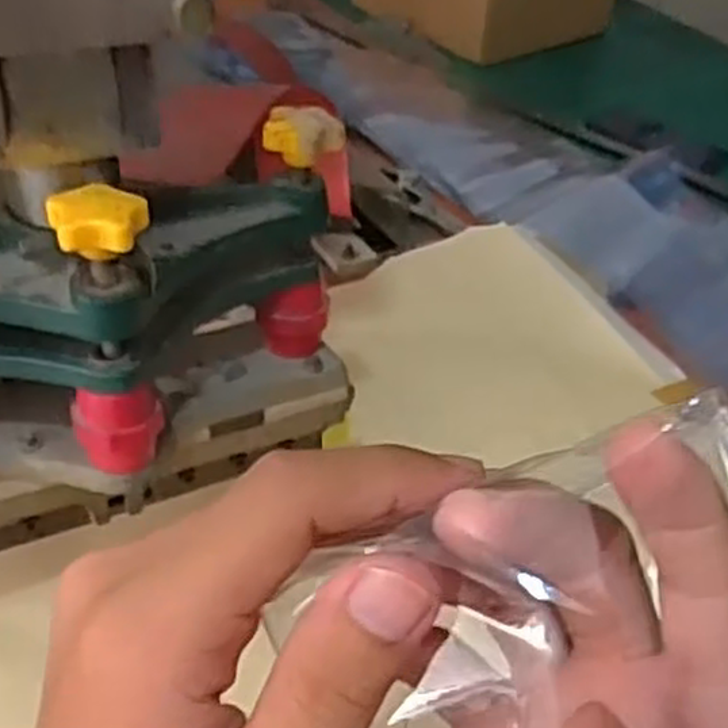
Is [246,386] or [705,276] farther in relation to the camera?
[705,276]

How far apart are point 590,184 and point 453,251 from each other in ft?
0.565

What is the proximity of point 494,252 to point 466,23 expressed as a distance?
2.016 ft

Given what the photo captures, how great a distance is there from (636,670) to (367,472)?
0.243 ft

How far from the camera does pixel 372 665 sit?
0.166 metres

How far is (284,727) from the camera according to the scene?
0.166m

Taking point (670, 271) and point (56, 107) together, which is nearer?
point (56, 107)

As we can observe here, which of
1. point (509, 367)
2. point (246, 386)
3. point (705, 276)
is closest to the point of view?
point (246, 386)

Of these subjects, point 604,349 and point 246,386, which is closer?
point 246,386

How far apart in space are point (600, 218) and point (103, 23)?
62.3 centimetres

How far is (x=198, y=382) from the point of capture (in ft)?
1.664

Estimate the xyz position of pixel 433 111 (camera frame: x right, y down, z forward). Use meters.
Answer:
(0.091, -0.326, 1.310)

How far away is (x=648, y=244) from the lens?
2.952 feet

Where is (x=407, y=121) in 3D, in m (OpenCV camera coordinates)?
(0.056, -0.303, 1.261)

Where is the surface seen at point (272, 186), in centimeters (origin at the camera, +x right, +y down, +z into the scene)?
(-4.3, -8.3, 47.4)

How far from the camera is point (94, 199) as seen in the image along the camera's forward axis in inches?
15.04

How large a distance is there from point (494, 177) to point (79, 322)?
0.682 metres

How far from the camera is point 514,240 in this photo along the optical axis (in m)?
0.856

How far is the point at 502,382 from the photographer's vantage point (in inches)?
30.30

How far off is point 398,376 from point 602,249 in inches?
9.79

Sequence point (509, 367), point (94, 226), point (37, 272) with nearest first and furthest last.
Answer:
point (94, 226), point (37, 272), point (509, 367)

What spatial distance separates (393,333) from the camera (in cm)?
78.0

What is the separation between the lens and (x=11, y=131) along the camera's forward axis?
37.8 centimetres
